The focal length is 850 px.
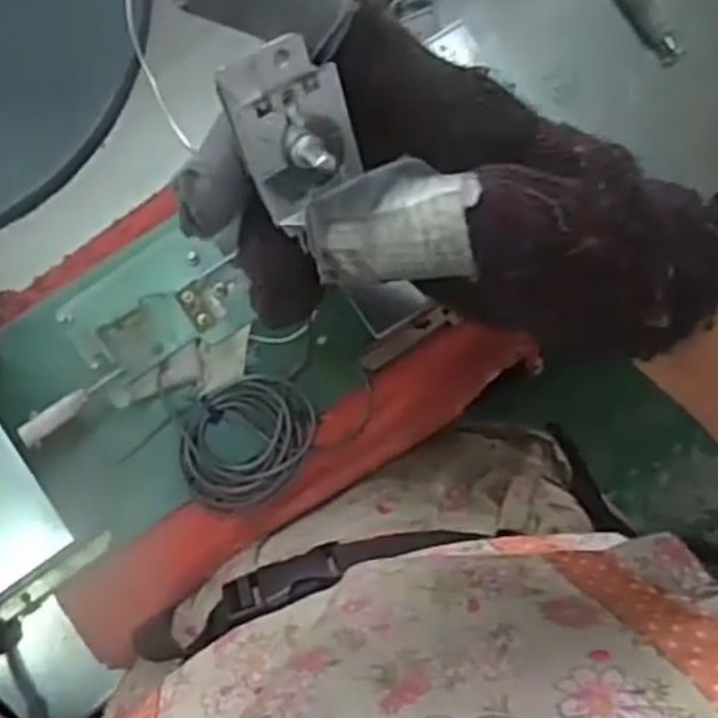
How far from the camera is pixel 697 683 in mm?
243

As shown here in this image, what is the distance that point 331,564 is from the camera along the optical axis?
15.47 inches

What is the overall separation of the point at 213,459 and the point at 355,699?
0.218m

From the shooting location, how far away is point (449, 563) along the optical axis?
0.321 metres

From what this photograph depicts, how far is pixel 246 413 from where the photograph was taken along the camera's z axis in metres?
0.467

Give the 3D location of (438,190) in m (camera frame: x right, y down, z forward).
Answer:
(0.019, -0.043, 0.220)

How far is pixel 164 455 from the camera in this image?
0.461 meters

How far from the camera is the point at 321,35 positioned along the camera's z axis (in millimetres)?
227

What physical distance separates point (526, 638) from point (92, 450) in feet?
0.910

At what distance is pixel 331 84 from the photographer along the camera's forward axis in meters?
0.224

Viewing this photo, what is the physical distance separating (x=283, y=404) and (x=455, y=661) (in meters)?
0.222

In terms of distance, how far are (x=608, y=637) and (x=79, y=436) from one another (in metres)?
0.299

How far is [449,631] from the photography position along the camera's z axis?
0.928 ft

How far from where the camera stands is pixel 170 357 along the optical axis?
43.1cm

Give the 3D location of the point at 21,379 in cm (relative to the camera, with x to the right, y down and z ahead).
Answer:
(-19.1, 1.2, 45.3)

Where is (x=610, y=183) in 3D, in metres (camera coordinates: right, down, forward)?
(0.066, -0.048, 0.240)

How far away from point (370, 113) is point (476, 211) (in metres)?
0.045
